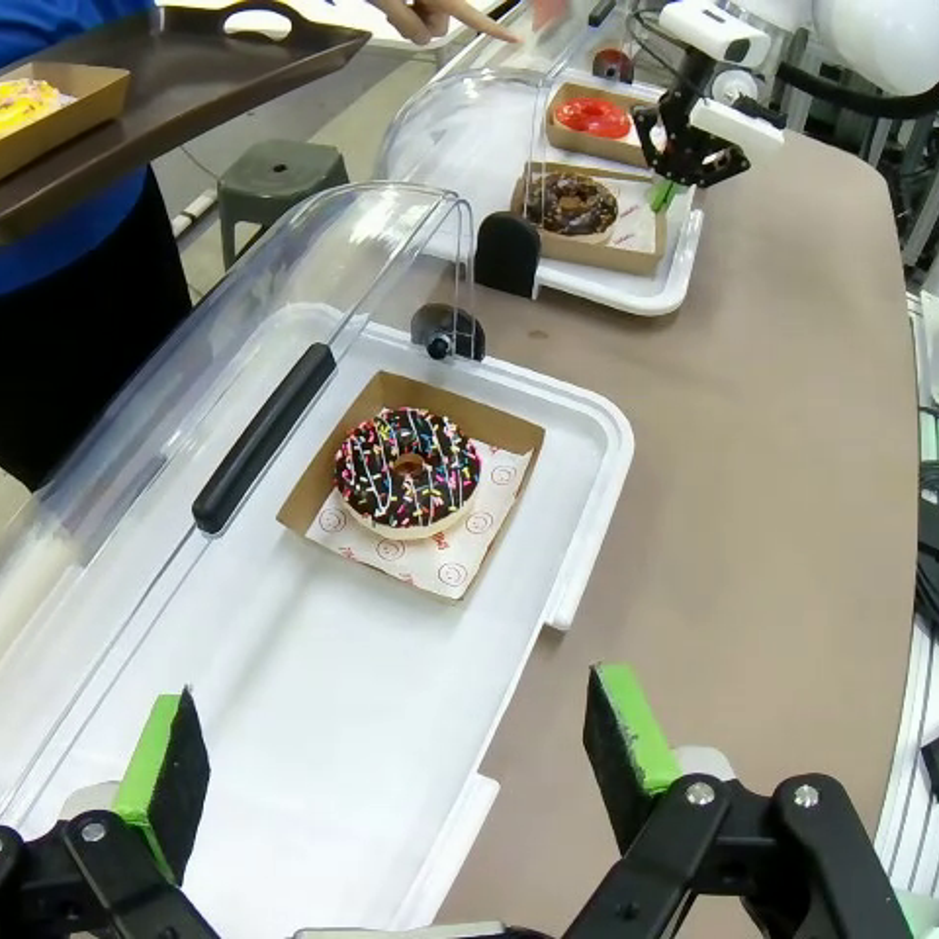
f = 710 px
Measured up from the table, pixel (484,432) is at 1.7 cm.
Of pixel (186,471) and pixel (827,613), pixel (827,613) is lower.
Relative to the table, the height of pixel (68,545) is 17.4 cm.
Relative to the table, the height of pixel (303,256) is 17.4 cm.
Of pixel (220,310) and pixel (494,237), pixel (494,237) is lower.
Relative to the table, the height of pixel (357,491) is 4.1 cm.
